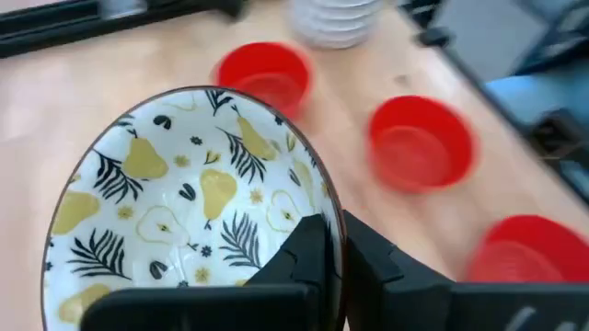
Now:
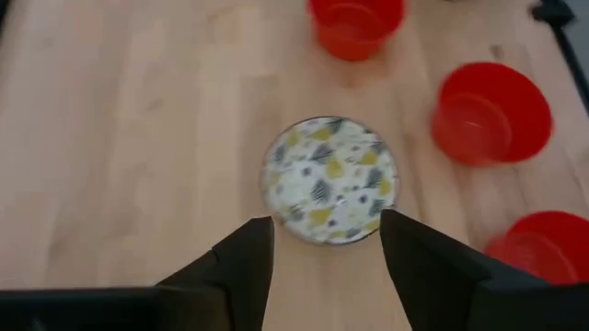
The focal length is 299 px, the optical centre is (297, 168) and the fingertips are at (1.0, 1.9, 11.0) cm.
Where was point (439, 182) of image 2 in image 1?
[398, 218]
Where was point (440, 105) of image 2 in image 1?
[372, 145]
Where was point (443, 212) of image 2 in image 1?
[411, 244]
